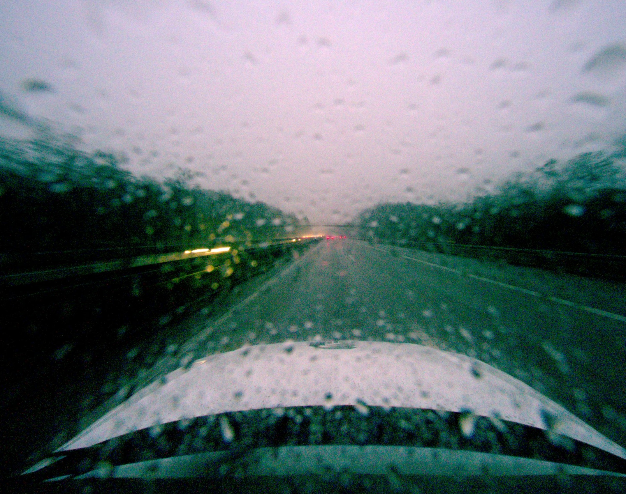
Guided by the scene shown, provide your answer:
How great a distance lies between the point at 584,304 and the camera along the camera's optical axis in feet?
18.7

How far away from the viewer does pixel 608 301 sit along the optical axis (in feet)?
19.2

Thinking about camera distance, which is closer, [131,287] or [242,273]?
[131,287]

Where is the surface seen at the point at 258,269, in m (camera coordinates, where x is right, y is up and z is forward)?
(-2.30, -0.95, 12.34)

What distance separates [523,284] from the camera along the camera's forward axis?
797 cm

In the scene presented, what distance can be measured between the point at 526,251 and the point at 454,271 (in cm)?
518

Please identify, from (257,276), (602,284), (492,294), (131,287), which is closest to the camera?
(131,287)

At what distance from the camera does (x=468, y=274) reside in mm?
10366

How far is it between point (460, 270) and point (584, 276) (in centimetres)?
386

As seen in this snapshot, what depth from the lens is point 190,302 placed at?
21.0 ft

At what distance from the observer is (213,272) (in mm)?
10980

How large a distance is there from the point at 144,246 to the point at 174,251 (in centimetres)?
93

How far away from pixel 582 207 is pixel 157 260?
1648 inches

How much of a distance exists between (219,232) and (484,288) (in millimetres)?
16278

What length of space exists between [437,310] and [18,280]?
6.71m

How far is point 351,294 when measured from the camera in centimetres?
730

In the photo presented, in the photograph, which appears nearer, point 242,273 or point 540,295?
point 540,295

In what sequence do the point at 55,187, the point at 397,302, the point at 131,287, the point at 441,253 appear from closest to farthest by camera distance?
the point at 131,287 → the point at 397,302 → the point at 441,253 → the point at 55,187

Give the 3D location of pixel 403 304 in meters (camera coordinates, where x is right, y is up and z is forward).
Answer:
(2.04, -1.25, 6.30)

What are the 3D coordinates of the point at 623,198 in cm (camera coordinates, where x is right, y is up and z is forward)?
(3302, 506, 2798)

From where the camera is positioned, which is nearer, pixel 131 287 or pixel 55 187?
pixel 131 287

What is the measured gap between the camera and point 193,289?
739cm

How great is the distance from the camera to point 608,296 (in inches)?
246
